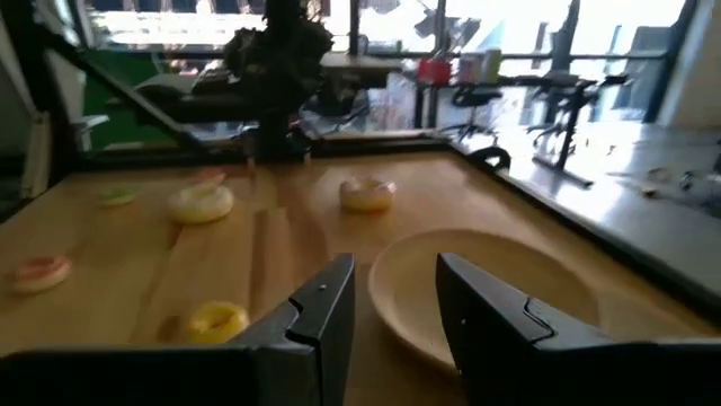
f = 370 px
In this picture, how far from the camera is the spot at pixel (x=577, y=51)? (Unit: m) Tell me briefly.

Maybe 3.85 m.

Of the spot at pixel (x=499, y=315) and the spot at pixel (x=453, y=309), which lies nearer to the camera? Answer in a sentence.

The spot at pixel (x=499, y=315) sits closer.

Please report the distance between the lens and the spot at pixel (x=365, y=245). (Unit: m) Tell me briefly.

Depth: 0.44 m.

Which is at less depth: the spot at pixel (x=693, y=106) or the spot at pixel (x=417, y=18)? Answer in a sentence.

That's the spot at pixel (x=417, y=18).

